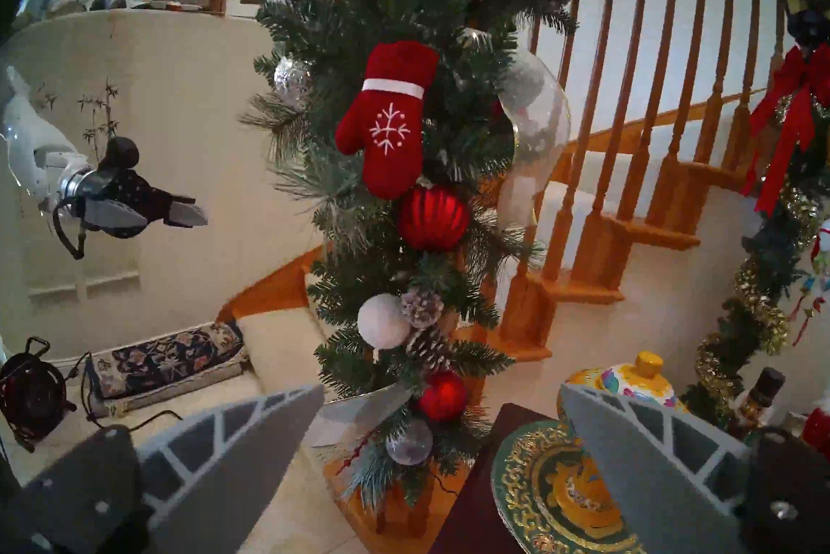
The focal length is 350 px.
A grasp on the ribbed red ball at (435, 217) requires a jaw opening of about 7.4 centimetres.
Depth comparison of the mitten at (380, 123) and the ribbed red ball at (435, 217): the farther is the ribbed red ball.
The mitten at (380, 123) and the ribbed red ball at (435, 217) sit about 10.8 centimetres from each other.
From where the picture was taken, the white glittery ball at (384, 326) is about 40.7 centimetres away.
